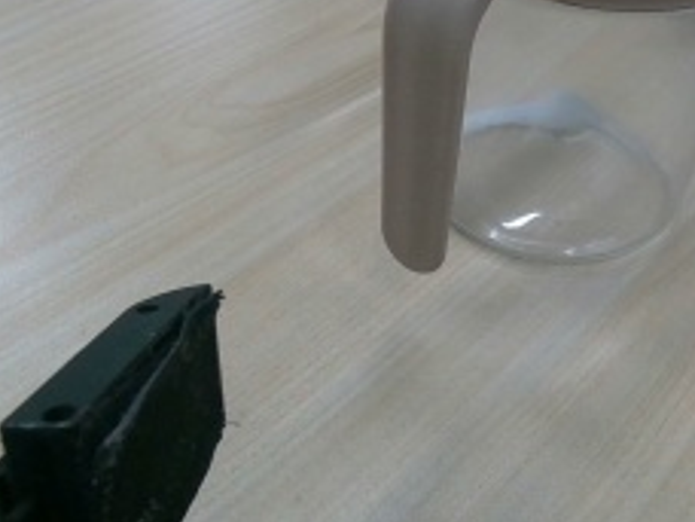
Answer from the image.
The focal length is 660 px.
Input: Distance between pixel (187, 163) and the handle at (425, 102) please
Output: 11.7 centimetres.
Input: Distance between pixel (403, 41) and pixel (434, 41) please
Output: 0.6 centimetres.
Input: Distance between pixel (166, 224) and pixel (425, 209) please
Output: 9.3 centimetres.
